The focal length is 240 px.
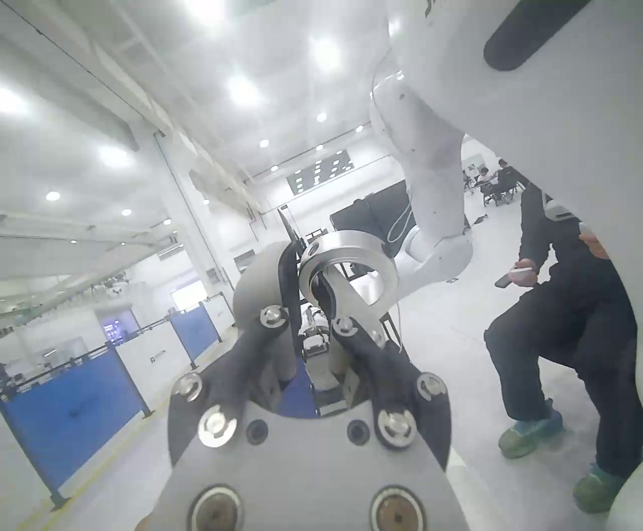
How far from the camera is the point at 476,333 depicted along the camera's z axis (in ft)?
5.61

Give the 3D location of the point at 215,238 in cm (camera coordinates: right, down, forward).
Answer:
(-230.7, -64.8, 574.9)

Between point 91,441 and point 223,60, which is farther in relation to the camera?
point 223,60

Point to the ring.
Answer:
(373, 262)

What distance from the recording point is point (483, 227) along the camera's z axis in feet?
14.42

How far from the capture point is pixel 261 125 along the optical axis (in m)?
5.87

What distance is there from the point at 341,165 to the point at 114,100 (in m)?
5.32

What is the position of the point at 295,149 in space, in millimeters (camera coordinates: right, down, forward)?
(-474, -3370, 6980)

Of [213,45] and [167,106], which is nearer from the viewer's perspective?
[213,45]

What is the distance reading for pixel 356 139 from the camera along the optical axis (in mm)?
7070

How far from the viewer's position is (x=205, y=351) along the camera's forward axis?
17.457 ft

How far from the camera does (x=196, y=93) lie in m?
4.54

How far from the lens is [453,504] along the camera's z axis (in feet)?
0.15

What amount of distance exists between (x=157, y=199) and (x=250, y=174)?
264.5 centimetres

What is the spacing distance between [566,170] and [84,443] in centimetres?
400.8

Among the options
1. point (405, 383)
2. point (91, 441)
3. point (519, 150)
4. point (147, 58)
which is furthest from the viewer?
point (147, 58)

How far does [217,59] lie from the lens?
4.13 metres

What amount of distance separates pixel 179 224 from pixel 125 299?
2373mm
